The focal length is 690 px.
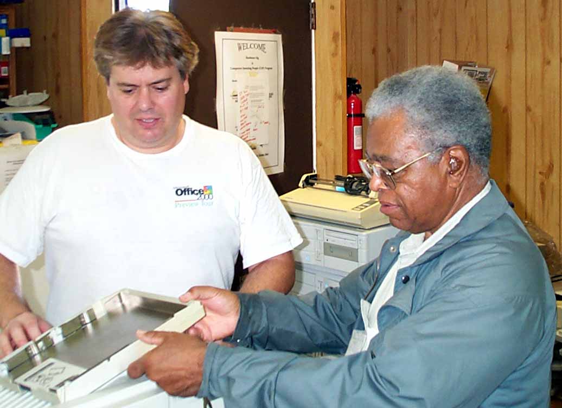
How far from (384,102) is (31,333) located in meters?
0.90

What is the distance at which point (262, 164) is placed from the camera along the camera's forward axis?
2.98 metres

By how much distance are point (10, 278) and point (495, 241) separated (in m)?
1.19

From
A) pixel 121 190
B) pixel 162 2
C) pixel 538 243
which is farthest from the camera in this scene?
pixel 538 243

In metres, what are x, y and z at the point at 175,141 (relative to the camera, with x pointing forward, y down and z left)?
(1.82, -0.16, 0.28)

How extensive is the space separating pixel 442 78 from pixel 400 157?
176mm

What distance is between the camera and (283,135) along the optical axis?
3041 millimetres

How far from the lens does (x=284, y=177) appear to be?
309 cm

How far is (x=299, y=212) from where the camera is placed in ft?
8.50

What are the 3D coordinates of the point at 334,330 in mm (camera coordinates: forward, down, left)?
(1720, 314, -134)

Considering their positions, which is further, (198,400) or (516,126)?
(516,126)

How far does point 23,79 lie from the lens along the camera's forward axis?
330cm

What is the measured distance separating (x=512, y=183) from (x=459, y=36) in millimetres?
961

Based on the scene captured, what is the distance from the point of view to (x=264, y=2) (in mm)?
2863

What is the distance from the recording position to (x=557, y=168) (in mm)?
3887

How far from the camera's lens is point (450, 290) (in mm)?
1229

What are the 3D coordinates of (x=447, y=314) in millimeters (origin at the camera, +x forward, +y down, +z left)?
(1187, 190, -285)

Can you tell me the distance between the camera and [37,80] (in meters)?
3.23

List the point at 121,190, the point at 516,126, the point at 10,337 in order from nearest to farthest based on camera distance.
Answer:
the point at 10,337 → the point at 121,190 → the point at 516,126

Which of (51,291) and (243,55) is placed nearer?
(51,291)

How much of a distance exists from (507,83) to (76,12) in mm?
2477

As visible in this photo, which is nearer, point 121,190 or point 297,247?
point 121,190

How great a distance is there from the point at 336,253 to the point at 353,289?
2.48ft
